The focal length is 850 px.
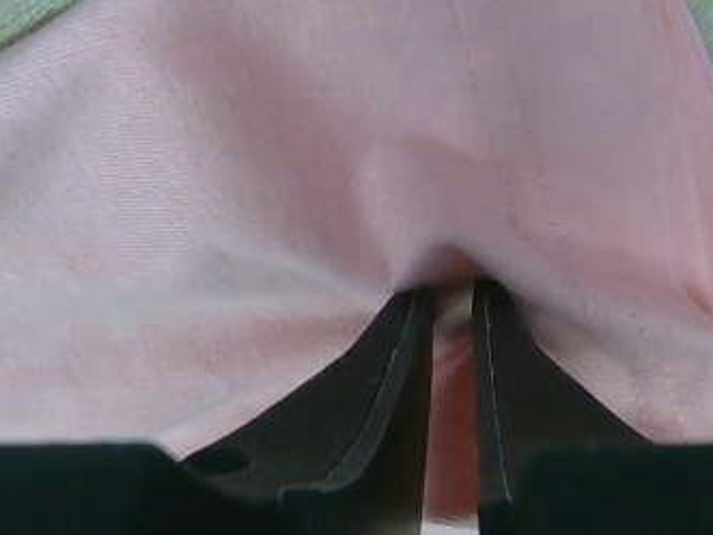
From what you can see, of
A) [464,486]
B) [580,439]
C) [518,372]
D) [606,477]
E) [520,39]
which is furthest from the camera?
[464,486]

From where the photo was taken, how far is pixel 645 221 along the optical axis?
0.14 m

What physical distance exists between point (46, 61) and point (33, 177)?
2.1 cm

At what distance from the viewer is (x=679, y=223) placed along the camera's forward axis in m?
0.14

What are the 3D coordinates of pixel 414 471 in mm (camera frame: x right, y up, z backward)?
(8, -27, -118)

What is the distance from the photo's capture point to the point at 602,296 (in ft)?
0.46

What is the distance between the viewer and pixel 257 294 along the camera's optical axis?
0.15 m

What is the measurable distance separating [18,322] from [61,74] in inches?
1.97

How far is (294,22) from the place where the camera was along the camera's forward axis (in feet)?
0.42

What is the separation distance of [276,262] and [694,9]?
79mm

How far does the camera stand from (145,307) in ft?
0.52

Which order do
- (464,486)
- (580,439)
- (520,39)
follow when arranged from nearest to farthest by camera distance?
(580,439), (520,39), (464,486)

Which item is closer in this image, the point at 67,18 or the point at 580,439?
the point at 580,439

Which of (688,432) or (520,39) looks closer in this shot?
(520,39)

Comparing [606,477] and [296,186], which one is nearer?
[606,477]

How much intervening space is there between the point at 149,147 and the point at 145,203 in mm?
10

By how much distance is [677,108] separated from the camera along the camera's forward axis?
12.6cm

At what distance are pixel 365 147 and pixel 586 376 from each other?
2.23 inches

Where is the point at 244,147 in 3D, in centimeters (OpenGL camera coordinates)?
(-1.7, 1.9, -13.8)

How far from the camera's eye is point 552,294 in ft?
0.46

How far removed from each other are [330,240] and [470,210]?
0.02m

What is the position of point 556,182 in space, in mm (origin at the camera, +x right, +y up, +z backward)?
(33, 14, -135)

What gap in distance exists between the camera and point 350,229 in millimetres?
144
